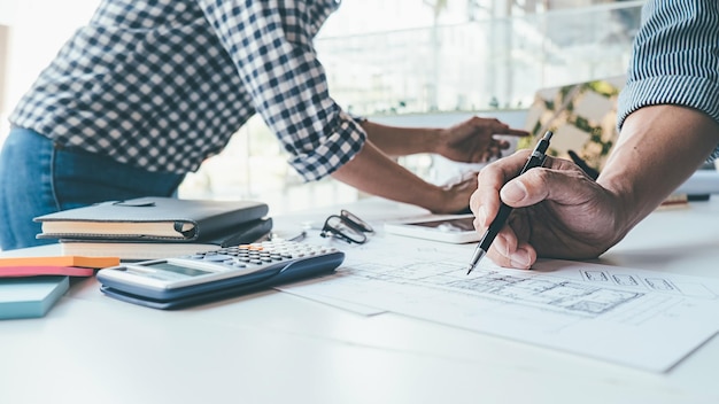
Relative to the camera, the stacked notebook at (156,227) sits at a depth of 77 centimetres.
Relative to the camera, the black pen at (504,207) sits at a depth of 72 centimetres.
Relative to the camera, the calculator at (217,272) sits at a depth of 65 centimetres.
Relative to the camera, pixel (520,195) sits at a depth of 70 centimetres.
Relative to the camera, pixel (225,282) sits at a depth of 65 centimetres.
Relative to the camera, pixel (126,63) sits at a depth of 114 centimetres.
